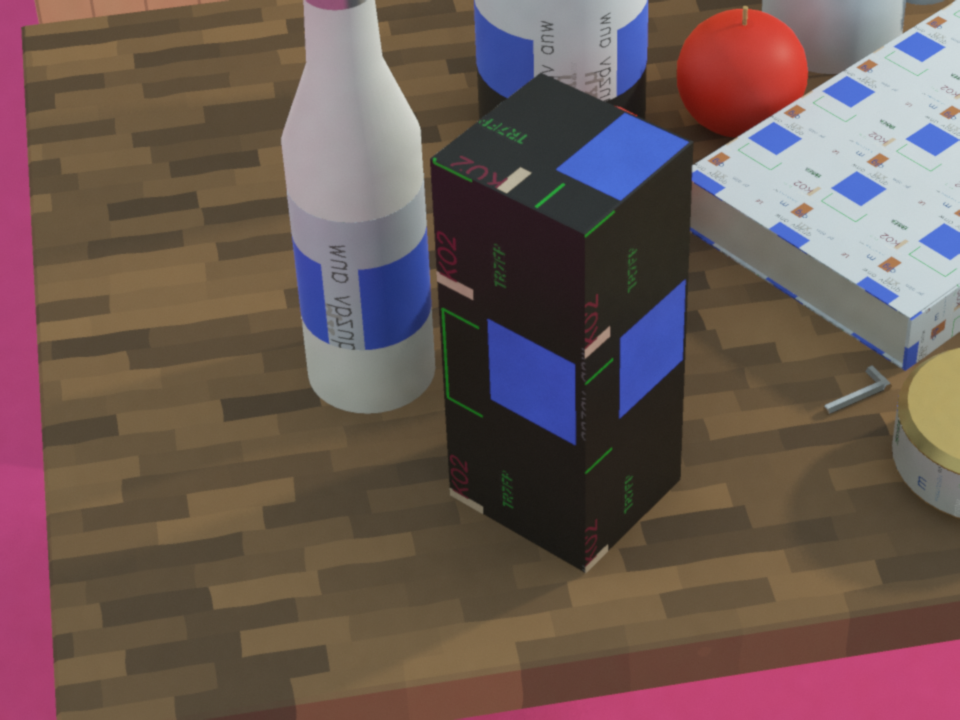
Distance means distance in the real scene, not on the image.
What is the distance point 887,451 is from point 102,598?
0.354 meters

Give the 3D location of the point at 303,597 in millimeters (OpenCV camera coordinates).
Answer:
(-75, 101, 997)

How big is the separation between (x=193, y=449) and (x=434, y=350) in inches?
4.94

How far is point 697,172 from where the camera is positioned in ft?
3.757

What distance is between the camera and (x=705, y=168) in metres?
1.147

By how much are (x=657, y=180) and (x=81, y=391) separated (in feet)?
1.091

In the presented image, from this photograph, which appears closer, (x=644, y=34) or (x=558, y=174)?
(x=558, y=174)

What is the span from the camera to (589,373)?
0.922 m

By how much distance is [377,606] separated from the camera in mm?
992

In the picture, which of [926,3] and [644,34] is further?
[926,3]

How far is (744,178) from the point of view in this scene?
114.1 cm

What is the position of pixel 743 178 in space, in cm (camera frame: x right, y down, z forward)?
(12.9, -8.9, 114.1)

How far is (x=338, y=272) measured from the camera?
1019 mm

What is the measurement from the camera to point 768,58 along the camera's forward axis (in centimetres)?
117.4

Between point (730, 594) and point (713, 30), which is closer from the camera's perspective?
point (730, 594)

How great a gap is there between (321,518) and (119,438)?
0.109 metres

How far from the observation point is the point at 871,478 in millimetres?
1037
